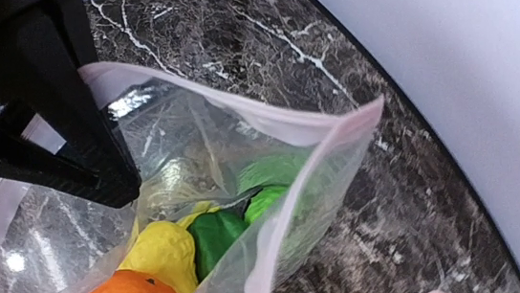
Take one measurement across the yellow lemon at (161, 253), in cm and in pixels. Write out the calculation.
Real size ≈ 5.7 cm
Opposite edges: (136, 240), (194, 271)
Size in pixels = sqrt((194 - 136)^2 + (271 - 240)^2) = 66 px
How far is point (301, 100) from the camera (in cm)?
45.4
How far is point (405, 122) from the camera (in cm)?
45.5
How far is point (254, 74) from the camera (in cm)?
46.6
